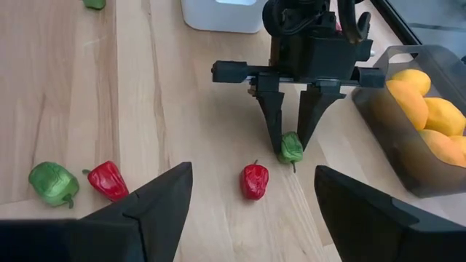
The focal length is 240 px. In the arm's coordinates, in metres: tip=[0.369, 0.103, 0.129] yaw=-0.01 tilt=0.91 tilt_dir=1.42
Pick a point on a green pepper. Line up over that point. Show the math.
Green pepper: at (54, 182)
Where the gripper would land: (220, 224)
Offset right in the image: about -0.142 m
Offset up in the image: about 0.023 m
Image right, in the arm's axes = (cos(yaw), sin(yaw)) = (cos(-0.01), sin(-0.01)) = (1.000, -0.010)
Image up, in the arm's axes = (-sin(yaw), cos(yaw)) = (0.010, 1.000)
Move = offset right * image right + offset up * image up = -0.142 * (1.000, -0.010) + 0.023 * (0.010, 1.000) = (-0.142, 0.024) m
Target = tip + move = (0.369, 0.103) + (-0.142, 0.024) = (0.227, 0.127) m
Length of the move = sqrt((-0.142)^2 + 0.024^2) = 0.144 m
Already lined up (within 0.02 m)? 0.144 >= 0.02, so no
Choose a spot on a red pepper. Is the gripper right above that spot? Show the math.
Red pepper: at (104, 177)
Where the gripper would land: (220, 224)
Offset right in the image: about -0.105 m
Offset up in the image: about 0.030 m
Image right, in the arm's axes = (cos(yaw), sin(yaw)) = (cos(-0.01), sin(-0.01)) = (1.000, -0.010)
Image up, in the arm's axes = (-sin(yaw), cos(yaw)) = (0.010, 1.000)
Move = offset right * image right + offset up * image up = -0.105 * (1.000, -0.010) + 0.030 * (0.010, 1.000) = (-0.105, 0.031) m
Target = tip + move = (0.369, 0.103) + (-0.105, 0.031) = (0.264, 0.134) m
Length of the move = sqrt((-0.105)^2 + 0.031^2) = 0.109 m
Lined up (within 0.02 m)? 0.109 >= 0.02, so no
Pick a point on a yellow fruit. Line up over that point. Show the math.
Yellow fruit: at (413, 76)
Where the gripper would land: (220, 224)
Offset right in the image: about 0.275 m
Offset up in the image: about 0.205 m
Image right, in the arm's axes = (cos(yaw), sin(yaw)) = (cos(-0.01), sin(-0.01)) = (1.000, -0.010)
Image up, in the arm's axes = (-sin(yaw), cos(yaw)) = (0.010, 1.000)
Move = offset right * image right + offset up * image up = 0.275 * (1.000, -0.010) + 0.205 * (0.010, 1.000) = (0.277, 0.202) m
Target = tip + move = (0.369, 0.103) + (0.277, 0.202) = (0.646, 0.305) m
Length of the move = sqrt(0.277^2 + 0.202^2) = 0.343 m
Already lined up (within 0.02 m)? 0.343 >= 0.02, so no
